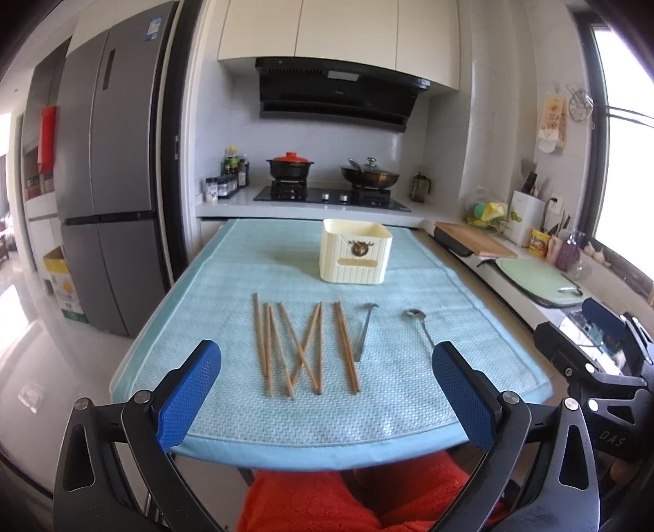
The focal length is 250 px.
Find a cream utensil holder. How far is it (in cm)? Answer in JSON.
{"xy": [355, 250], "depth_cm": 58.0}
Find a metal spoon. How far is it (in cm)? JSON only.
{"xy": [414, 313], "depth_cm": 52.8}
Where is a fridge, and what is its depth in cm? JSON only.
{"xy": [114, 250], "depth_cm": 95.6}
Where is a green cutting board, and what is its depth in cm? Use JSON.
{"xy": [536, 278], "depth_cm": 58.5}
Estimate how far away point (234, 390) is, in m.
0.315
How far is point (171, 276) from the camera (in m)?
1.041
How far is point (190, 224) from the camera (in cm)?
96.0
